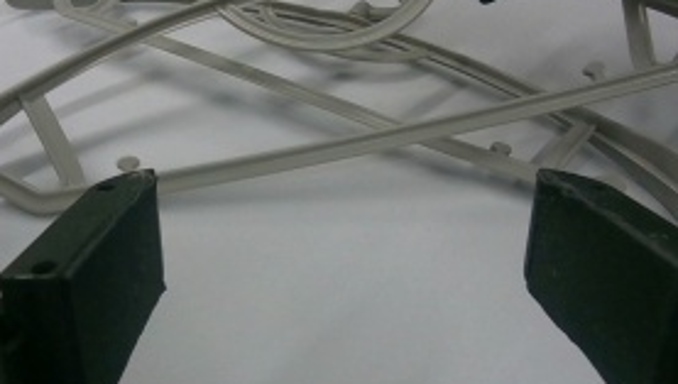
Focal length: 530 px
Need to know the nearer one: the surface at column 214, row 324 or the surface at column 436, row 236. It looks like the surface at column 214, row 324 is nearer.
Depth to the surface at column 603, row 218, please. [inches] It's about 3.3 inches away.
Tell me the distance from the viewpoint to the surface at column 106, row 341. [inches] Roughly 2.9 inches.
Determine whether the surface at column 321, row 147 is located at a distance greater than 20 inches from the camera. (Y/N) N
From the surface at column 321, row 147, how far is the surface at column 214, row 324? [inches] They're about 4.0 inches apart.
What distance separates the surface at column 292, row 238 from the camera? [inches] Depth: 9.4 inches.
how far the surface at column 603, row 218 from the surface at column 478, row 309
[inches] roughly 5.9 inches
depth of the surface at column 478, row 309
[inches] I'd say 8.9 inches.
